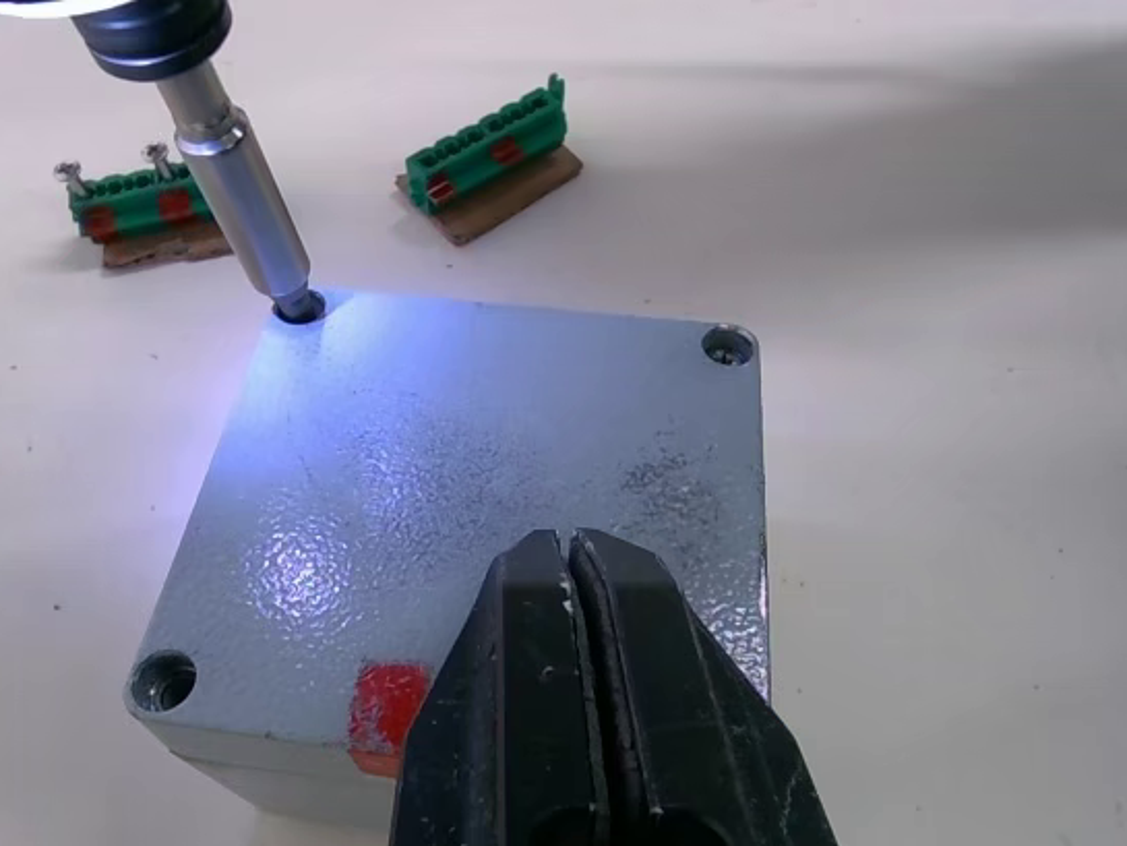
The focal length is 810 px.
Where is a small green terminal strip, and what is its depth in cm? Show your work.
Pixel: (530, 125)
Edge pixels: (410, 194), (563, 106)
Span in the image = sqrt((563 - 410)^2 + (194 - 106)^2) = 177 px
Real span ≈ 4.4 cm
Depth = focal length * real span / span in the image = 810 * 4.4 / 177 = 20.1 cm
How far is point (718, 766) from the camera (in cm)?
6.0
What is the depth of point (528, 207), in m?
0.222
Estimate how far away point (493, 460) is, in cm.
11.4
